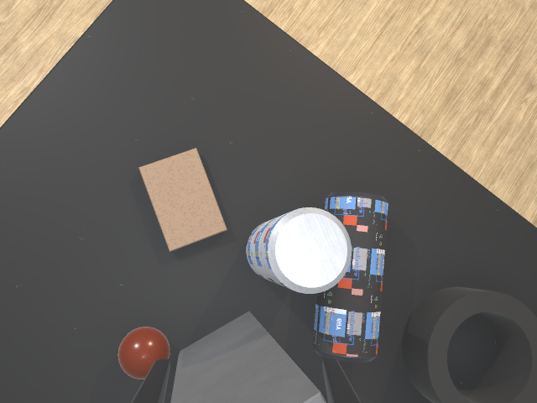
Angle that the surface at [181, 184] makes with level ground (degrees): 0°
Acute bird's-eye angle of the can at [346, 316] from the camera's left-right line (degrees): 84°
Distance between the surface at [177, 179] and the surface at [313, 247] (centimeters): 16 cm
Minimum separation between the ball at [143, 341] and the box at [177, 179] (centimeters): 6 cm
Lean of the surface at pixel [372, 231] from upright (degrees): 74°
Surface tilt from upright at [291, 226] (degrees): 89°
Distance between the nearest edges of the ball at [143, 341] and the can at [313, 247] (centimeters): 9 cm
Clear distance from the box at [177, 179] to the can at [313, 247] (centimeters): 2 cm
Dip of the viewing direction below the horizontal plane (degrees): 80°
